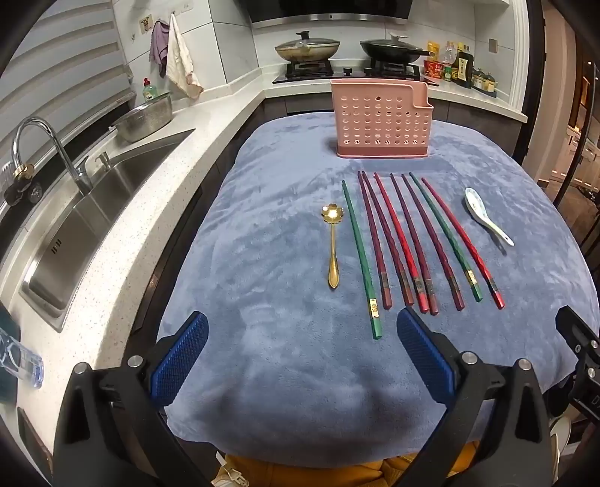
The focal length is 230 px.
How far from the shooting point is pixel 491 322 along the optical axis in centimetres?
17.2

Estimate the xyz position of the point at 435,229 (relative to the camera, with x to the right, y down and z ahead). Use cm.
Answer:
(17.6, -1.8, 26.6)

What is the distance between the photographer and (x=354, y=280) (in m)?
0.24

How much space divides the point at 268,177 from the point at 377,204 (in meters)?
0.19

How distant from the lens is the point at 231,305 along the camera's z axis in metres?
0.23

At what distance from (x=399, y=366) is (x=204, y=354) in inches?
7.35

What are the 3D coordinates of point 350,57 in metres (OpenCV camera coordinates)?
(0.302, -1.119, 1.029)

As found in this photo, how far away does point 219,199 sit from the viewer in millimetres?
382

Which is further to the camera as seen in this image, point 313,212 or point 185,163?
point 185,163

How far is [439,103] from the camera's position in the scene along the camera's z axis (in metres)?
0.72

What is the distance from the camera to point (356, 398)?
0.515 feet

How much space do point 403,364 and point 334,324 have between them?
7.7 cm

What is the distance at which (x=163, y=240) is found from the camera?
294 millimetres

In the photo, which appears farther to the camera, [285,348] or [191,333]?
[285,348]

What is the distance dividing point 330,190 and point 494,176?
34.0 centimetres

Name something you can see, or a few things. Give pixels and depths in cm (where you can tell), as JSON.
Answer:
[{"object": "pink perforated utensil holder", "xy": [381, 120], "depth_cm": 34.1}, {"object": "steel sink", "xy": [86, 225]}, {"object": "gold flower-bowl spoon", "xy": [331, 244], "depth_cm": 27.0}, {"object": "white ceramic spoon", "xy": [484, 219], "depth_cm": 25.1}, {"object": "blue plush cloth", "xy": [285, 232], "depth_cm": 28.8}]

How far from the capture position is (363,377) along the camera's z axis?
169 mm

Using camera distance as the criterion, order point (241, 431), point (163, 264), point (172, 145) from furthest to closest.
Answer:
point (172, 145)
point (163, 264)
point (241, 431)
